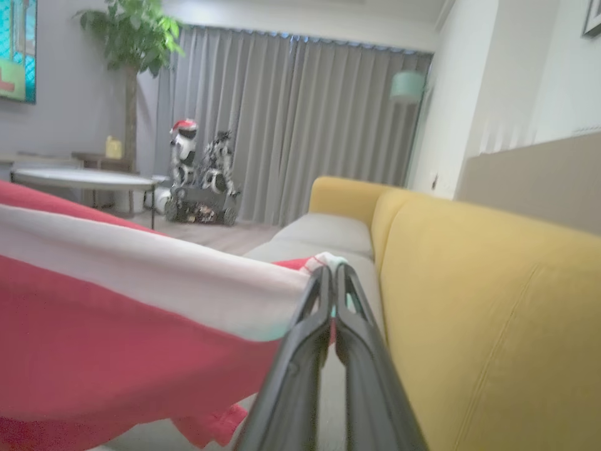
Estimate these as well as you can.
- Please tell me the depth of point <456, 160> as seen from the camera. Say it as you would aloud.
- one hundred sixty-two centimetres
- Please tell me the depth of point <53, 73> as seen from the camera. Say it as you would aloud.
- two hundred fifty-six centimetres
- Please tell me the depth of point <18, 103> as seen from the camera. Say it as you would aloud.
- two hundred thirty-four centimetres
- Please tell me the depth of point <514, 52> as seen from the camera. Say it as you would aloud.
- one hundred thirty-nine centimetres
- Please tell me the depth of point <216, 49> as seen from the camera. Say it as you would aloud.
- three hundred sixty-four centimetres
